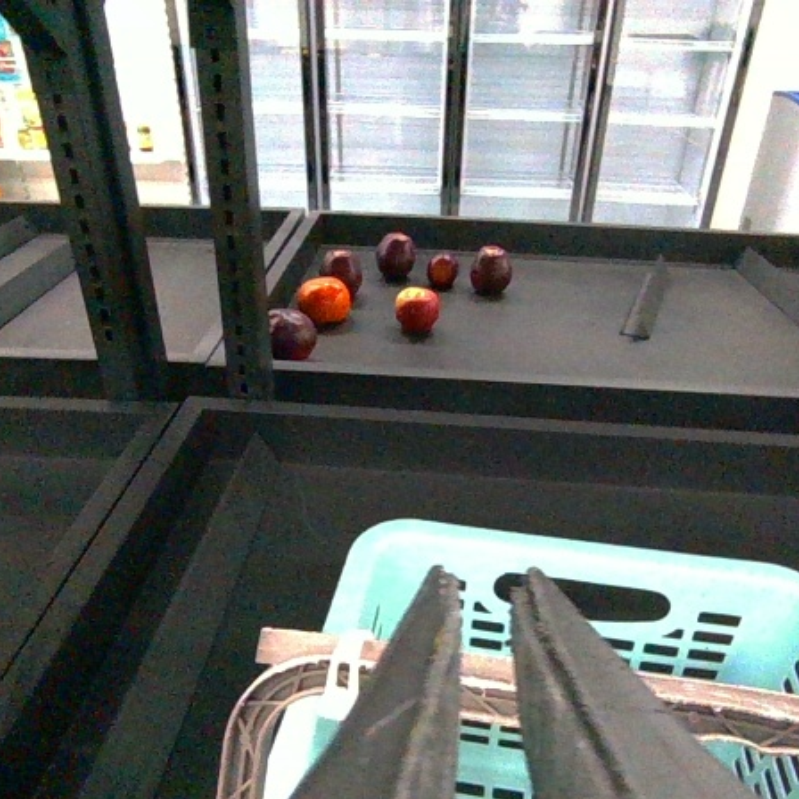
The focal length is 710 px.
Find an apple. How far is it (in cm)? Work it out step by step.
Pixel: (420, 304)
Endpoints: (418, 288), (418, 332)
Apparent size = 332 − 288 = 44 px
Real size ≈ 7.2 cm
Depth = focal length × real size ÷ apparent size = 710 × 7.2 ÷ 44 = 116.2 cm
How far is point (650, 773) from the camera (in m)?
0.065
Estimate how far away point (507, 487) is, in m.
0.801
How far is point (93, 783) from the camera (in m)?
0.484
